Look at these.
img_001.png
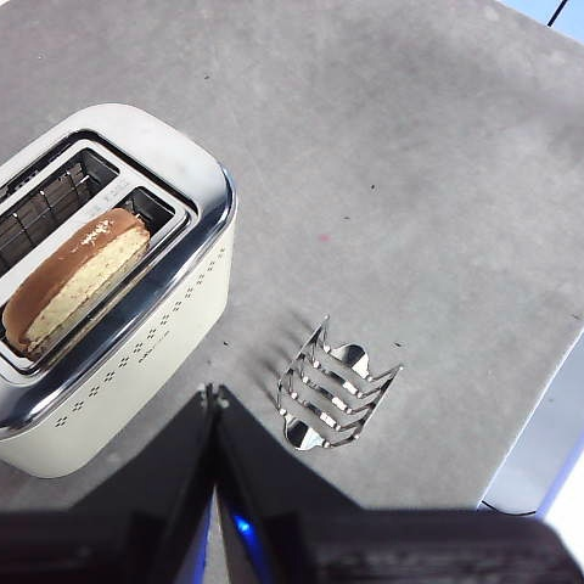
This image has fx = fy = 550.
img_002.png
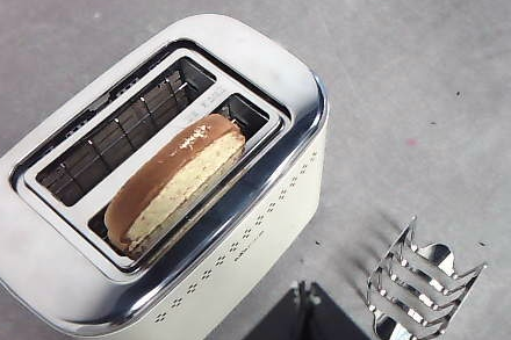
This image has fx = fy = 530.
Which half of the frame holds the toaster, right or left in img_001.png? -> Left
